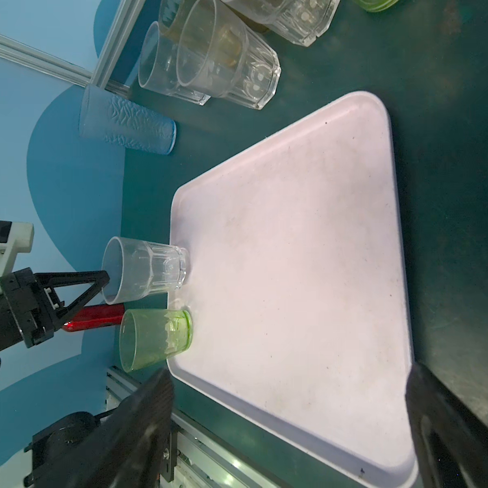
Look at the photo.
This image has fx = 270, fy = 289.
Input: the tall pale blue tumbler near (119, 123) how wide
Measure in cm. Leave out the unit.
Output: 6.8
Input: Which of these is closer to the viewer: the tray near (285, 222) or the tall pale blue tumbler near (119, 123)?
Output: tray
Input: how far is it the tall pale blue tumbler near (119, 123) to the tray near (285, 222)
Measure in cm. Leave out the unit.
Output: 35.3
